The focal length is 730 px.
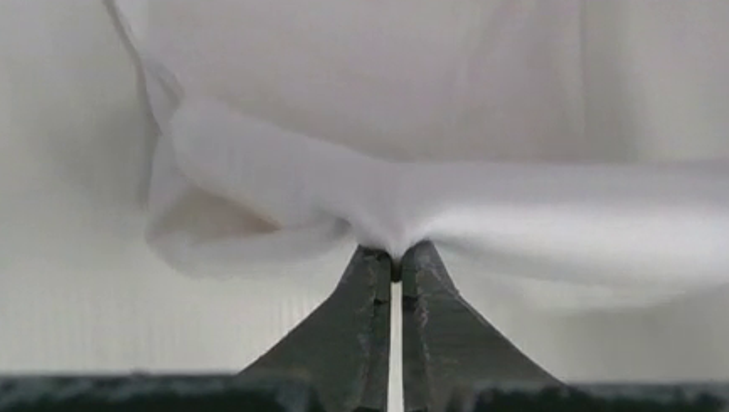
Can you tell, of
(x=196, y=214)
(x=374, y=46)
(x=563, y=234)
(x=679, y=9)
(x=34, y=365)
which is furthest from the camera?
(x=679, y=9)

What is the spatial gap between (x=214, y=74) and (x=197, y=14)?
0.03 metres

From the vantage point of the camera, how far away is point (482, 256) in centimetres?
15.2

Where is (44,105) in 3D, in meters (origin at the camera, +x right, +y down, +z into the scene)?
(-0.135, -0.043, 0.312)

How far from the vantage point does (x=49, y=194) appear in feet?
1.01

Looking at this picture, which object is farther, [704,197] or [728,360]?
[728,360]

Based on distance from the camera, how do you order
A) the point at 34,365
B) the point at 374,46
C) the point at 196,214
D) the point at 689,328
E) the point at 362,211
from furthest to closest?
the point at 689,328 > the point at 374,46 > the point at 196,214 > the point at 34,365 > the point at 362,211

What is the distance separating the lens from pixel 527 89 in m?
0.41

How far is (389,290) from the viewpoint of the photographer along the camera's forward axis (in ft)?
0.38

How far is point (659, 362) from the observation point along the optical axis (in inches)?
16.70

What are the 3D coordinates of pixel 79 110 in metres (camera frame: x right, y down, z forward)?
(-0.122, -0.042, 0.317)

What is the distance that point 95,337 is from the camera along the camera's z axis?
0.31 m

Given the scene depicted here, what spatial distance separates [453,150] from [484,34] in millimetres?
74

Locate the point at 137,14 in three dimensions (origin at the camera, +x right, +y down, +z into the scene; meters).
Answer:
(-0.103, -0.088, 0.332)

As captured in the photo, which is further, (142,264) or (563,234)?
(142,264)

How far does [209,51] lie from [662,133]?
288mm

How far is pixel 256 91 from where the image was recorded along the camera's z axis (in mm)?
347

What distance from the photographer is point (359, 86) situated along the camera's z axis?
0.37m

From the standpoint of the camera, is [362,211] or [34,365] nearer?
[362,211]

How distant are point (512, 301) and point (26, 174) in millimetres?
244

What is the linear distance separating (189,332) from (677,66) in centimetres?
35.2

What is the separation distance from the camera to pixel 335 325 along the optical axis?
0.319 ft

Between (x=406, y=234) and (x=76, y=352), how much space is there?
0.22 metres
